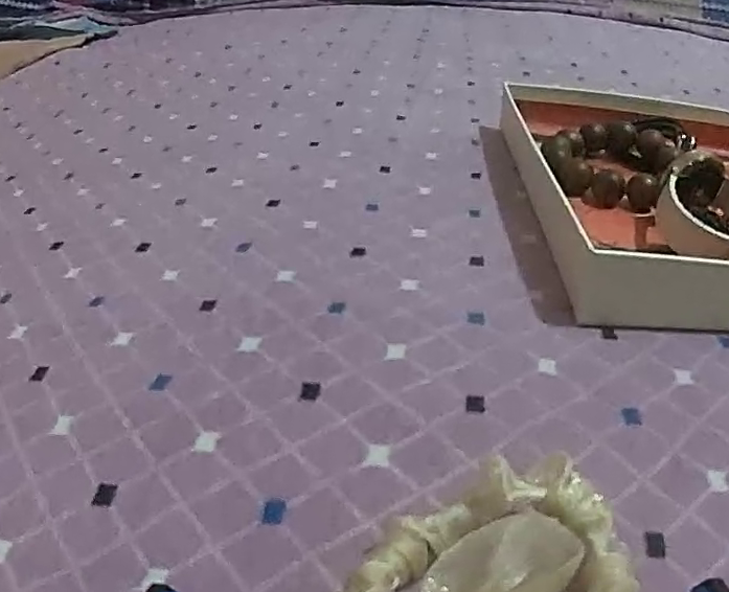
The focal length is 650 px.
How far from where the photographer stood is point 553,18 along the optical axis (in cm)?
91.2

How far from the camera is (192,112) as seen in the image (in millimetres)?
507

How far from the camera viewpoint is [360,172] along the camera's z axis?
0.381m

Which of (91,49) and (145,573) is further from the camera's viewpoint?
(91,49)

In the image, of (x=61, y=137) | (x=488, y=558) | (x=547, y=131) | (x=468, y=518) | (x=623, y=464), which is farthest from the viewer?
(x=61, y=137)

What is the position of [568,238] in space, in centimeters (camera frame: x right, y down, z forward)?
(8.4, -2.5, 25.8)

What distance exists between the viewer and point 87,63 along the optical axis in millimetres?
743

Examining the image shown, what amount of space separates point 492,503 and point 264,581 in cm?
6.1

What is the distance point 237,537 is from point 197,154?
1.037ft

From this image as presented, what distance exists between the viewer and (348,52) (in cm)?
67.0

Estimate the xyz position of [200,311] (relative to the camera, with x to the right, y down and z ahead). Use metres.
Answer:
(-0.067, 0.005, 0.258)

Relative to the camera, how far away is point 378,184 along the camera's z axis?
1.188 feet

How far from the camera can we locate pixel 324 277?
0.906ft

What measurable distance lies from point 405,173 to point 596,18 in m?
0.775

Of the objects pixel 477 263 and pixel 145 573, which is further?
pixel 477 263

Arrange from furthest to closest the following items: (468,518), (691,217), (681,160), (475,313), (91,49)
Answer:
(91,49) > (681,160) > (691,217) > (475,313) > (468,518)

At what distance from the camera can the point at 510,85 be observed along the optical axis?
0.423m

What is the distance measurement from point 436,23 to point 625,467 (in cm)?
78.5

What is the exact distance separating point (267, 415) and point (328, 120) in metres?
0.312

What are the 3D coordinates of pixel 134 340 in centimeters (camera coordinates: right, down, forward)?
(-9.0, 1.5, 24.1)

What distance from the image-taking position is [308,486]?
0.580 feet

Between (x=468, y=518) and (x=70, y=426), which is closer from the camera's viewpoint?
(x=468, y=518)

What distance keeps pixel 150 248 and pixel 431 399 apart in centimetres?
17.2
